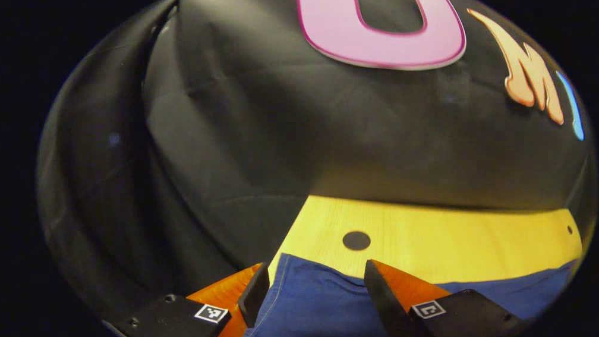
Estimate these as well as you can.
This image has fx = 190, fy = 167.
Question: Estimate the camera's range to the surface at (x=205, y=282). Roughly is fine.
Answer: approx. 0.50m

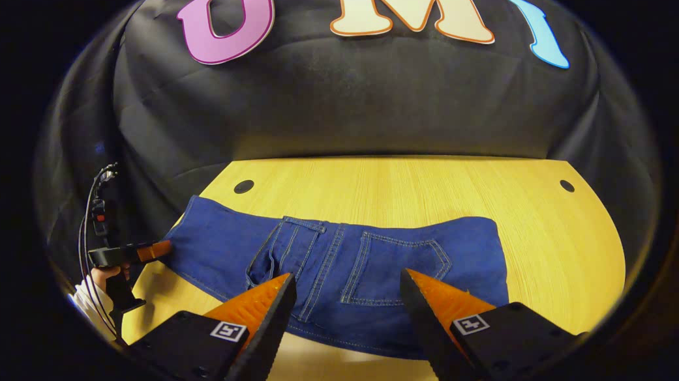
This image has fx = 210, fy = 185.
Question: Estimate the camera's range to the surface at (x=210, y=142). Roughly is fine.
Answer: approx. 0.59m

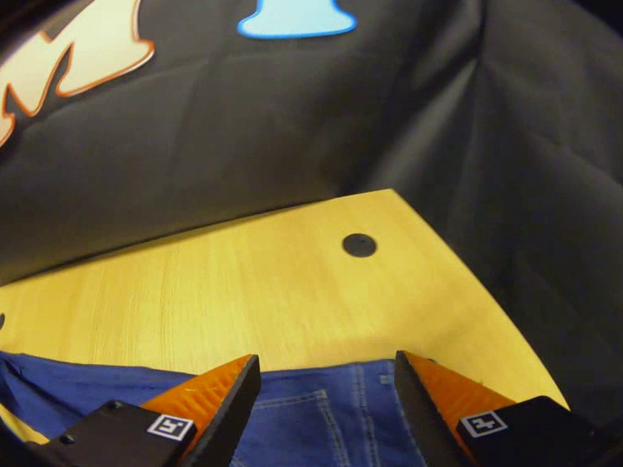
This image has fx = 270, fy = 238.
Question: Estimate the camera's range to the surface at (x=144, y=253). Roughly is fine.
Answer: approx. 0.40m

